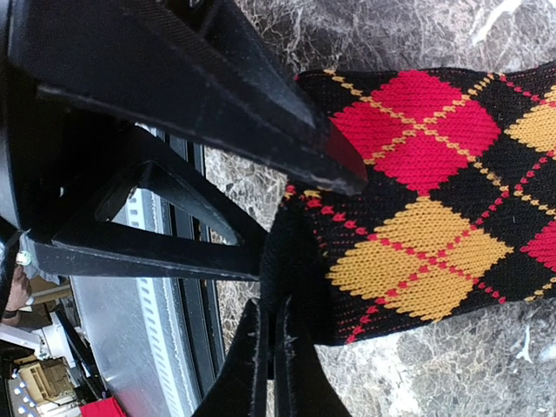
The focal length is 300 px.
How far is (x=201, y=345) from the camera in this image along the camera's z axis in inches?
8.64

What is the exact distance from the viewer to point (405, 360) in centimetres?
11.4

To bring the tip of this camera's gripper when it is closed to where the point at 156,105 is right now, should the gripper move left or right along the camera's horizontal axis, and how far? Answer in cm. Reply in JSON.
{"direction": "left", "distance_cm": 1.8}

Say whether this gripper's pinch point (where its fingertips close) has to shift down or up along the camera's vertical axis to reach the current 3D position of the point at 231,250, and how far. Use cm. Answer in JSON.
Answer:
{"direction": "up", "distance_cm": 1.7}

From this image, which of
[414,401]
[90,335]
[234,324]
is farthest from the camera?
[90,335]

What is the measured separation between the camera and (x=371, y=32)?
10.5cm

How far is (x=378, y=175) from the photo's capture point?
3.18 inches

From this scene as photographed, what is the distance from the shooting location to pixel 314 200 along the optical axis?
8.3 cm

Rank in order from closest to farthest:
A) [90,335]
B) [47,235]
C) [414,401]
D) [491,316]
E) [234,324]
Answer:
1. [47,235]
2. [491,316]
3. [414,401]
4. [234,324]
5. [90,335]

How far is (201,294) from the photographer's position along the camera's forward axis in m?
0.208

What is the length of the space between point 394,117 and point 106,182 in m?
0.090

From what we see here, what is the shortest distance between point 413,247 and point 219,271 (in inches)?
2.21

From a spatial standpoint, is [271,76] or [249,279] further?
[249,279]

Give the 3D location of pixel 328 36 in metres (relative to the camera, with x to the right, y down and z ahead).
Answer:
(0.027, -0.078, 0.118)

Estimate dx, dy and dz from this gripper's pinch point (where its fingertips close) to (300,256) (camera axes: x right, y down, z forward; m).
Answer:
(0.008, -0.017, 0.003)

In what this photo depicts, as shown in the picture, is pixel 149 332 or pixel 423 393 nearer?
pixel 423 393

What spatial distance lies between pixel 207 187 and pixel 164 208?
133 mm

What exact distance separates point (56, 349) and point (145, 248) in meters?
0.994

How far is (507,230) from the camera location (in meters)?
0.073

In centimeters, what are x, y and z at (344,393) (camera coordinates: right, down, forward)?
(4.1, 10.0, 13.8)

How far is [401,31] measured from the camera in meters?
0.097

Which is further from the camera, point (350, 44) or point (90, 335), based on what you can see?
point (90, 335)

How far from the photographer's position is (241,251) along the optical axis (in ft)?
0.301

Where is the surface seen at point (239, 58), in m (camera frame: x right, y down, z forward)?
(-0.008, -0.038, 0.069)

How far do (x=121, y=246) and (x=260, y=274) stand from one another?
3.9 cm

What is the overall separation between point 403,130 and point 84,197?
0.313 ft

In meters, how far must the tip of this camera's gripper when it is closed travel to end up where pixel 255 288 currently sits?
0.091
